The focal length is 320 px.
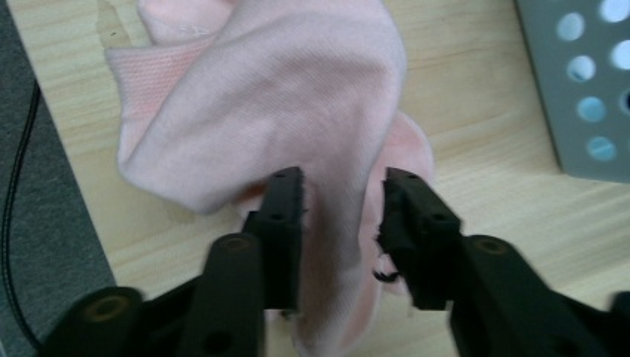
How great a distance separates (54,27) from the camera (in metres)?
0.116

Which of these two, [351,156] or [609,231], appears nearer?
[351,156]

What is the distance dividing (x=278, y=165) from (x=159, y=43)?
6.7 centimetres

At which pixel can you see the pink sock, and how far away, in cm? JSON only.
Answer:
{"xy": [259, 104], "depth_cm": 9.5}

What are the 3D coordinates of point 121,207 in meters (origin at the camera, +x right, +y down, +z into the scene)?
(-0.075, 0.011, 0.123)

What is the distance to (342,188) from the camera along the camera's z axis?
97mm

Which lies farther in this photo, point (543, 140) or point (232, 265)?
point (543, 140)

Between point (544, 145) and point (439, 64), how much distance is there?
59 millimetres

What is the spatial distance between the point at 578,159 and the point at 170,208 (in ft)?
0.535

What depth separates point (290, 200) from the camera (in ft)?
0.269

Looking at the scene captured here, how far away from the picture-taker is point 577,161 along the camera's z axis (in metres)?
0.129

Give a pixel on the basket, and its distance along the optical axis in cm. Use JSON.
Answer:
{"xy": [580, 95], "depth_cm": 11.8}

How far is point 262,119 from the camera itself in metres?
0.096

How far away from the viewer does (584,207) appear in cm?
14.4

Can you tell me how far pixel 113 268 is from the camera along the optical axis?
124mm

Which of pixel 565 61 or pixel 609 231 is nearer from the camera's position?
pixel 565 61

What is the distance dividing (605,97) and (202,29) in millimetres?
143

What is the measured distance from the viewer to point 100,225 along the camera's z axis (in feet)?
0.403

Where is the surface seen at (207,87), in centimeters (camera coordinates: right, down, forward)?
(-3.1, -2.6, 9.1)
